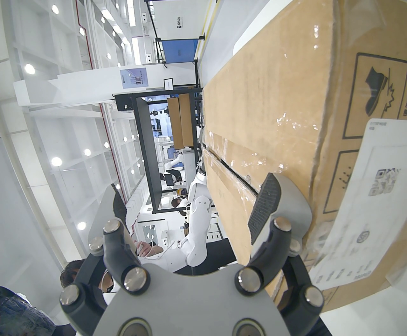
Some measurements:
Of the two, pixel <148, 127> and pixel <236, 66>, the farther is pixel <148, 127>.
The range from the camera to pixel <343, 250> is 8.8 cm.
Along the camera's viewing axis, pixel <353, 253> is 9.1 cm out.
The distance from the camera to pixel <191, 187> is 58.2 cm.
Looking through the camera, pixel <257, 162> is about 12.7 cm away.
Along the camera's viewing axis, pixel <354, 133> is 6.3 cm out.
